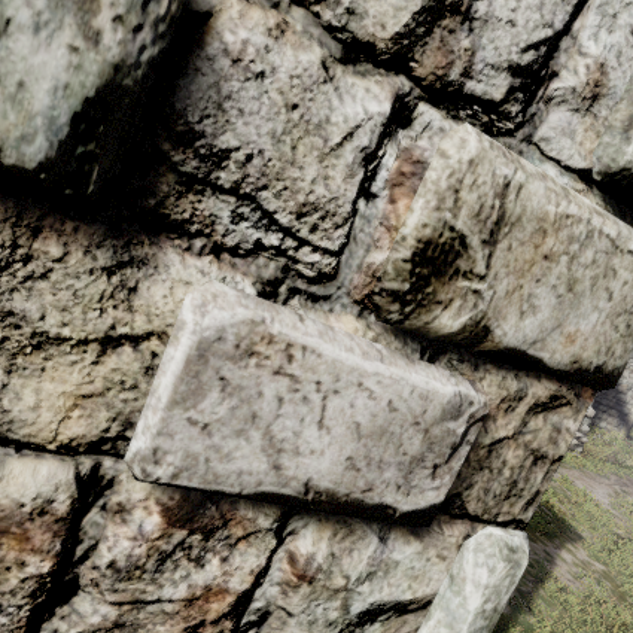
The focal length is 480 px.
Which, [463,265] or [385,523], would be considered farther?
[385,523]

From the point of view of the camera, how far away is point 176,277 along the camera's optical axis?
114 cm

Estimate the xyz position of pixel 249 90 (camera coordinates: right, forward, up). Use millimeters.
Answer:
(-156, 1059, 522)

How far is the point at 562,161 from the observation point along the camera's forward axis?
1453mm

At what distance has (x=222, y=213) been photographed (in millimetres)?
1130

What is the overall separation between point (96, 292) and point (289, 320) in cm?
48

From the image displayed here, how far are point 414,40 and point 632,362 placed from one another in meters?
16.4

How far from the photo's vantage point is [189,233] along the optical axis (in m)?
1.12

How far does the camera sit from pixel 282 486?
4.53 ft

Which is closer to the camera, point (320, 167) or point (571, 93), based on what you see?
point (320, 167)

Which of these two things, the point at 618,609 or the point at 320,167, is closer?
the point at 320,167

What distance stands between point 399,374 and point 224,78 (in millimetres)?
916

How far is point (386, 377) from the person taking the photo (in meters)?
1.39

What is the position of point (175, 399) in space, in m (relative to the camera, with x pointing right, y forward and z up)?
(-0.35, 1.17, -0.20)

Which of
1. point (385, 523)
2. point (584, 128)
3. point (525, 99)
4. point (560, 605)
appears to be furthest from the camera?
point (560, 605)

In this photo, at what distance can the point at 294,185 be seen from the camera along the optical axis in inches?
46.1

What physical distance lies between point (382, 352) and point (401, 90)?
0.72 metres

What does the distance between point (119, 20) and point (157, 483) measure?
1.09m

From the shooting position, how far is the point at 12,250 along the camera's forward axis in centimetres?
99

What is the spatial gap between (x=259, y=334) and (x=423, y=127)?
2.28ft

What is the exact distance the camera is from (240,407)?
4.09 feet

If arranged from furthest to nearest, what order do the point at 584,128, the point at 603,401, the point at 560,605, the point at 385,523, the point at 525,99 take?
the point at 603,401, the point at 560,605, the point at 385,523, the point at 584,128, the point at 525,99

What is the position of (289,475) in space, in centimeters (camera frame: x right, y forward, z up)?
(-8, 138, -45)
